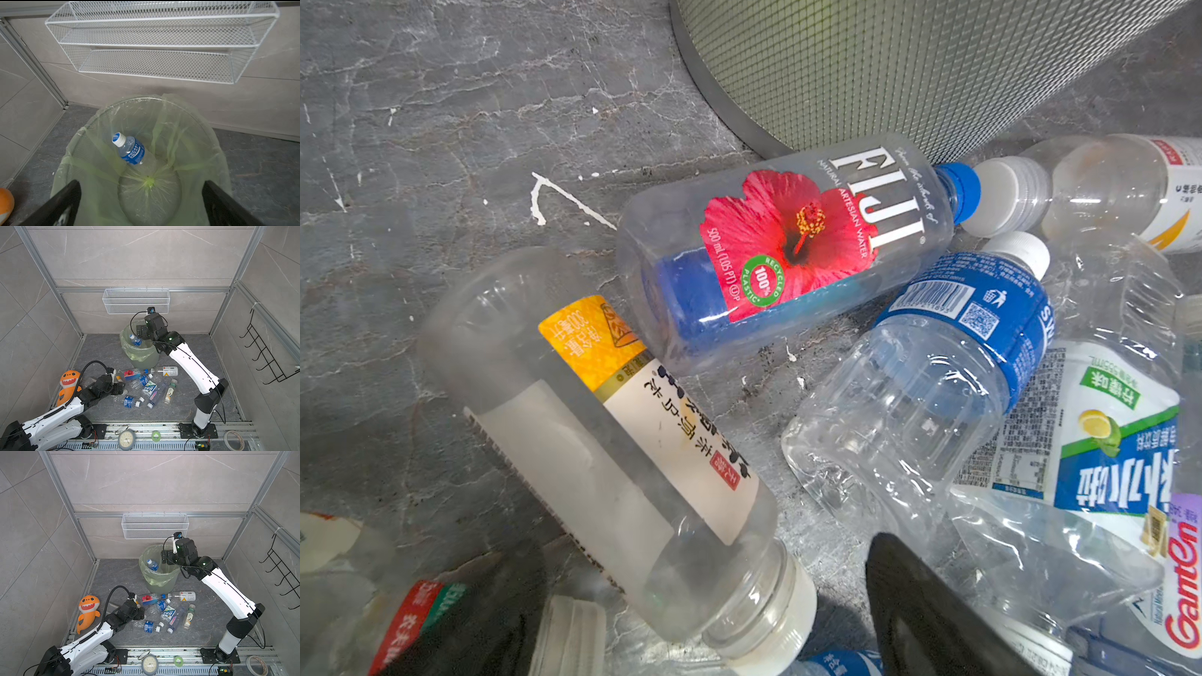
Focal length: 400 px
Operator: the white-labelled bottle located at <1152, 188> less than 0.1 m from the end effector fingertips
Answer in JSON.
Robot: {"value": false}
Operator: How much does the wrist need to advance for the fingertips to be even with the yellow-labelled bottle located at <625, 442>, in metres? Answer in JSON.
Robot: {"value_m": 0.031}
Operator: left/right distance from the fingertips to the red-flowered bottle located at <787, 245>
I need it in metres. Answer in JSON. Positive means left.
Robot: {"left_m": -0.027}
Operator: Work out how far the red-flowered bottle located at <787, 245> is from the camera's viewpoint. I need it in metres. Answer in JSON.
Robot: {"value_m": 0.138}
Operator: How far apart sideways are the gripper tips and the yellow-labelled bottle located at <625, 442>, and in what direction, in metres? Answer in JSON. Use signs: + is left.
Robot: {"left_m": 0.025}
